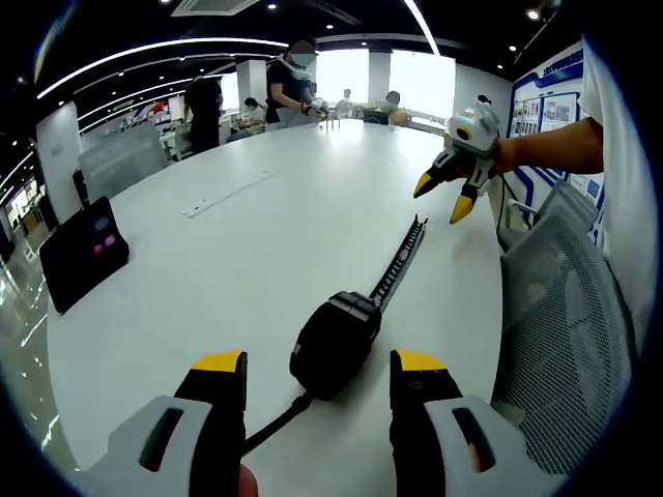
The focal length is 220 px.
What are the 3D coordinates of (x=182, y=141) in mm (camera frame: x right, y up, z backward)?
(-1907, 1465, -2210)

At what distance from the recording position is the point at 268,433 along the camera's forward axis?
13.6cm

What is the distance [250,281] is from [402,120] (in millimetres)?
2461

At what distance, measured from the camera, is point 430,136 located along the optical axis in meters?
1.434

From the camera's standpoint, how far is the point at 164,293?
0.252 metres

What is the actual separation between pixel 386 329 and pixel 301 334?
12.6cm

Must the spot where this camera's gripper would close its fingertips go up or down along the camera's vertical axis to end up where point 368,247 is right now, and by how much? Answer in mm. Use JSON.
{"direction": "up", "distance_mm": 63}

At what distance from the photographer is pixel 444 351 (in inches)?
7.92

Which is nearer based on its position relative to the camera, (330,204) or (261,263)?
(261,263)

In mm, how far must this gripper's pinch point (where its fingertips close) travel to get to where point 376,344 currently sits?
120

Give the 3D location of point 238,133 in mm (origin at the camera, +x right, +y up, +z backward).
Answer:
(-1290, 1755, -2752)

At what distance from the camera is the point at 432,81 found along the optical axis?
3.510m

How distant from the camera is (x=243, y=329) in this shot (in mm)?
224

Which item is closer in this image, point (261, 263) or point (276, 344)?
point (276, 344)

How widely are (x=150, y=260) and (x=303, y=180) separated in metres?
0.401

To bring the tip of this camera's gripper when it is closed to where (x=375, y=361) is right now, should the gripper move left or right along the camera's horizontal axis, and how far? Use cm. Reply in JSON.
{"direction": "right", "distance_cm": 4.8}

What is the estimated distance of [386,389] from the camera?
17.5 centimetres

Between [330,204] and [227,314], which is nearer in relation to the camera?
[227,314]

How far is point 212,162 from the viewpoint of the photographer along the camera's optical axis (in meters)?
0.738

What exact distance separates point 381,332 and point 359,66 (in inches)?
245.70

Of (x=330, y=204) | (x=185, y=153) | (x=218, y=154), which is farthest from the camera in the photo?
(x=185, y=153)

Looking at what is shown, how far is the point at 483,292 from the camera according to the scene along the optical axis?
0.261 metres

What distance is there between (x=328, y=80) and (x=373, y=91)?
52.59 inches

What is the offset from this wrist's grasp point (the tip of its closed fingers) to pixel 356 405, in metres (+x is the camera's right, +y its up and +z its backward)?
(0.026, -0.085, -0.049)

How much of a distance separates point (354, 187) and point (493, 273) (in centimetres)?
36.2

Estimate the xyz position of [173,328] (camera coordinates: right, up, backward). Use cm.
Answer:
(-18.9, -9.7, -21.3)

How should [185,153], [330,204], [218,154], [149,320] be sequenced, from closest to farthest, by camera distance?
1. [149,320]
2. [330,204]
3. [218,154]
4. [185,153]
